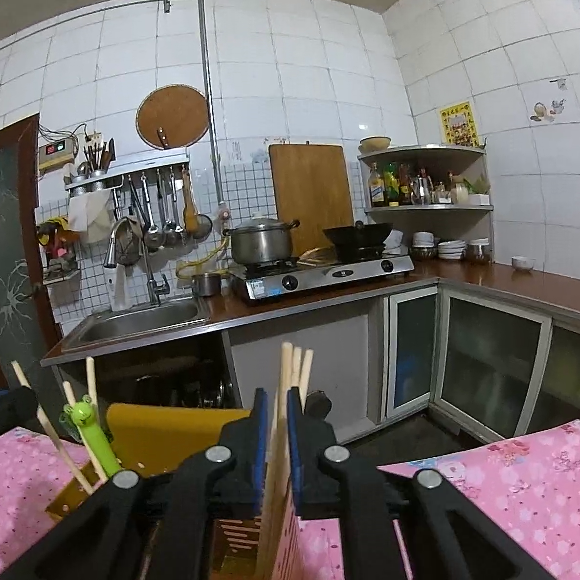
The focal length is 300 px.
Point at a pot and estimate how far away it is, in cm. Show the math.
Position in the image: (261, 239)
Edges: (259, 218), (266, 262)
Size in the image = sqrt((266 - 259)^2 + (262 - 218)^2) = 45 px
Actual size: about 17.3 cm
Depth = focal length * actual size / size in the image = 300 * 17.3 / 45 = 115.3 cm
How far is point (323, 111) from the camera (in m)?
1.40
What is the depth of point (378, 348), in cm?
115.8
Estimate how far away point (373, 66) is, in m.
1.41
